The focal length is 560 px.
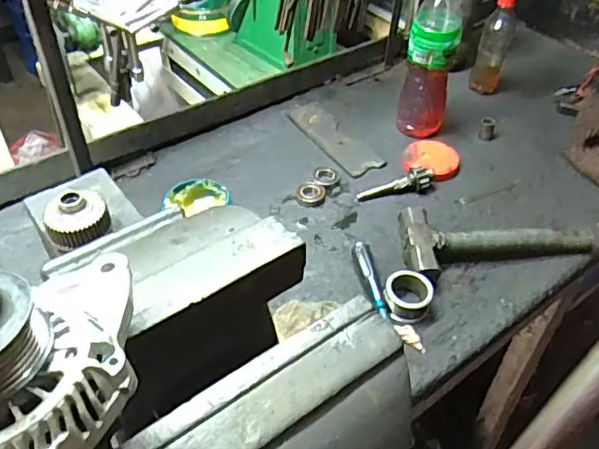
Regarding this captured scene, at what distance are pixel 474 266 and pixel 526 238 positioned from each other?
77mm

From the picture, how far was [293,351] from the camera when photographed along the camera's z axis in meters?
0.373

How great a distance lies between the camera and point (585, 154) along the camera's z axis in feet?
2.834

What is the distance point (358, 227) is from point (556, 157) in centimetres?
34.2

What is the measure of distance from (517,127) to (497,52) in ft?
0.466

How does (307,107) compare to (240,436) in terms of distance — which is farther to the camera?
(307,107)

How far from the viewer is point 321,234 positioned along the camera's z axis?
0.798 metres

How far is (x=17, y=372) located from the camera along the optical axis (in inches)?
10.76

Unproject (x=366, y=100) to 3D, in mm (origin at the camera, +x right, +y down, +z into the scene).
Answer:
(119, -221, 1002)

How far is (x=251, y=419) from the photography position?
0.344 m

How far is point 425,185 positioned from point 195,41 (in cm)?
66.2

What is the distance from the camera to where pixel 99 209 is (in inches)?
22.52

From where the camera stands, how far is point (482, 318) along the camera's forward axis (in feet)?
2.325

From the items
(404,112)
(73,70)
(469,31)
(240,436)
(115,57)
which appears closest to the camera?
(240,436)

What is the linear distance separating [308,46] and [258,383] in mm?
878

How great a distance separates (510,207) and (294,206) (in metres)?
0.319

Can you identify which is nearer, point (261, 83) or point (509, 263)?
point (509, 263)

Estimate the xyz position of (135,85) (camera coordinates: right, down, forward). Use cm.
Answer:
(-43.8, -37.2, 150.5)

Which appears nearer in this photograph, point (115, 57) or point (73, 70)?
point (115, 57)

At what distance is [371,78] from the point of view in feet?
3.410

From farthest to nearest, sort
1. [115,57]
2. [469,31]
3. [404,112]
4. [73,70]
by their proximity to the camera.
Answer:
[73,70] → [469,31] → [404,112] → [115,57]

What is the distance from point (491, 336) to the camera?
689 mm

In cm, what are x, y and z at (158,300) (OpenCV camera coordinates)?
(-10.1, 5.5, 40.4)
